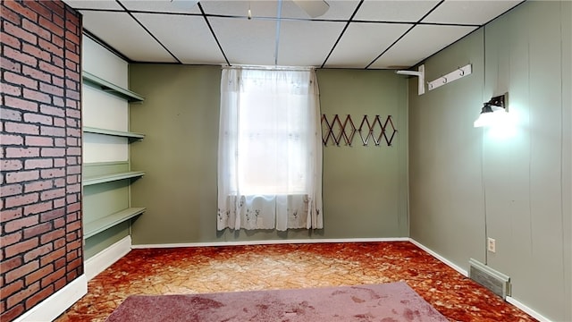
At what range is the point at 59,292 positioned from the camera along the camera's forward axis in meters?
2.09

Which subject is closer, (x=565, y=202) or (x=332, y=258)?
(x=565, y=202)

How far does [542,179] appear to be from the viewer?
1972 millimetres

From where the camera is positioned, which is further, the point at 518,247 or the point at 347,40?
the point at 347,40

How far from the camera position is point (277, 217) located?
3.62 m

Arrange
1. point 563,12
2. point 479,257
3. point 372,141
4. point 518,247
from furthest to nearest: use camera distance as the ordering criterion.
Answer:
point 372,141 → point 479,257 → point 518,247 → point 563,12

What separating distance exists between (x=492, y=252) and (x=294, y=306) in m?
1.78

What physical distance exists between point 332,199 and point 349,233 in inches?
20.5

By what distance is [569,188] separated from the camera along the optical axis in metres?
1.79

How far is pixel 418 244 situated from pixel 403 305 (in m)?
1.64

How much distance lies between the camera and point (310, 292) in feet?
7.86

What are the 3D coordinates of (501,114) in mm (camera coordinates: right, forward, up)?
(1705, 2207, 364)

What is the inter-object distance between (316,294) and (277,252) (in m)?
1.09

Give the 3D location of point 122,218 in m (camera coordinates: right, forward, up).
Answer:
(-1.74, 2.98, -0.61)

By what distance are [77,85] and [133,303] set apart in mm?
1819

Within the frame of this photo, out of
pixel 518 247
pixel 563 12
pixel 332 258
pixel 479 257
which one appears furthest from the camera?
pixel 332 258

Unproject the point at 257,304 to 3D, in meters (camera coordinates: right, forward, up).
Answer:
(-0.22, 2.20, -1.13)

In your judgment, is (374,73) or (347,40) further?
(374,73)

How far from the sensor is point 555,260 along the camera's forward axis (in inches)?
74.9

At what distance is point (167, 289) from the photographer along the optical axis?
8.07ft

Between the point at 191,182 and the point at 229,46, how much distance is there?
5.71 ft

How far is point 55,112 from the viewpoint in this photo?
206cm

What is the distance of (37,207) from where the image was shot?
1.91 metres
